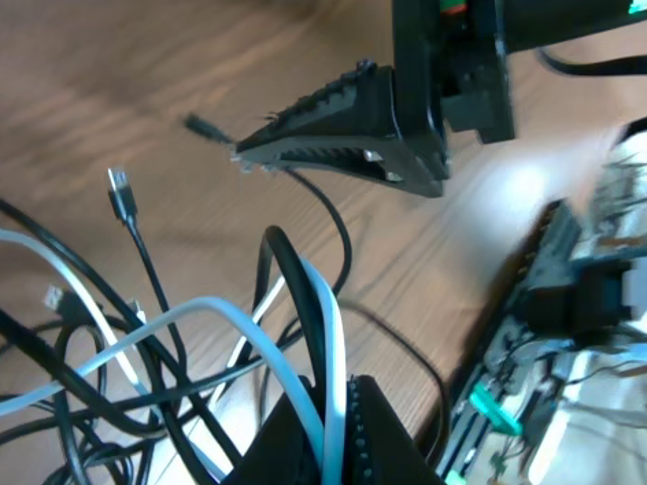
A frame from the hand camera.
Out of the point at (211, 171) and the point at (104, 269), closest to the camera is the point at (104, 269).
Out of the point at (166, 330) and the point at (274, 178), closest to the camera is the point at (166, 330).
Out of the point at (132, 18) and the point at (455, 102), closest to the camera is the point at (455, 102).
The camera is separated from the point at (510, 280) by 22.7 inches.
